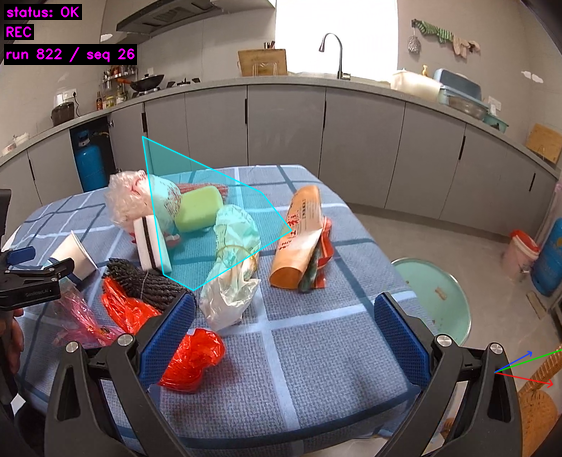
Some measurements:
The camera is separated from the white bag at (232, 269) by 185mm.
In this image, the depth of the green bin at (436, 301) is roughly 393mm.
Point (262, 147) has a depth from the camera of 1213mm.
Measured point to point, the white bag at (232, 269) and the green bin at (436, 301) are 467mm apart.
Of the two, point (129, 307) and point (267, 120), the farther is point (267, 120).
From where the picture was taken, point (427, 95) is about 829mm away.
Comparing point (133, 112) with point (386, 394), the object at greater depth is point (133, 112).
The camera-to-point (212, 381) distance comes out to 140mm.
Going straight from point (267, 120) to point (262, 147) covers 161mm.
